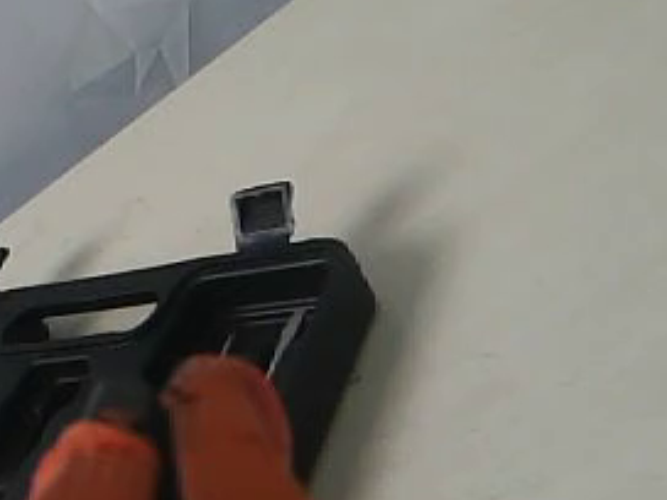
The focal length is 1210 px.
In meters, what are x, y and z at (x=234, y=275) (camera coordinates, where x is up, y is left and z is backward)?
(-0.011, 0.037, -0.464)

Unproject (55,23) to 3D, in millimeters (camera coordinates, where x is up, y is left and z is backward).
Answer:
(133, 163, -709)

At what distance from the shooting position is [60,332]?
53.9 cm

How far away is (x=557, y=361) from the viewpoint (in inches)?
15.23

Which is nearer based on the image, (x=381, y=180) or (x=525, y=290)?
(x=525, y=290)

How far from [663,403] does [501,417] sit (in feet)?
0.16

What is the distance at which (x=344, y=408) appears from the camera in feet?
1.38

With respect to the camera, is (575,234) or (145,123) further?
(145,123)

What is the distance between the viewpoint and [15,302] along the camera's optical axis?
547mm

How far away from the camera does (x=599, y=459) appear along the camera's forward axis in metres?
0.35

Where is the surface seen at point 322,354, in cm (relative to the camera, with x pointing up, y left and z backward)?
(-3.6, 0.3, -42.2)

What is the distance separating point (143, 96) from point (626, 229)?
0.41 metres

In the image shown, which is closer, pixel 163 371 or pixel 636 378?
pixel 636 378

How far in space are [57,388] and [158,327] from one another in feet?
0.20

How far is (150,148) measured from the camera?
650 millimetres

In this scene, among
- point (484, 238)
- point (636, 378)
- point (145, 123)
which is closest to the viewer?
point (636, 378)

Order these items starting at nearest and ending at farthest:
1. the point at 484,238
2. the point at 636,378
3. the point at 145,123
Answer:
1. the point at 636,378
2. the point at 484,238
3. the point at 145,123

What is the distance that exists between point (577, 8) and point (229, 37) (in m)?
0.28

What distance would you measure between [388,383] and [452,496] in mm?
56

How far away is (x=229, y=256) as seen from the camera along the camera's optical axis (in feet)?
1.55

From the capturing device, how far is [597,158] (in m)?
0.45

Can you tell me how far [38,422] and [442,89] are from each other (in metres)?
0.22

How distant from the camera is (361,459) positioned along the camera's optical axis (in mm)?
400
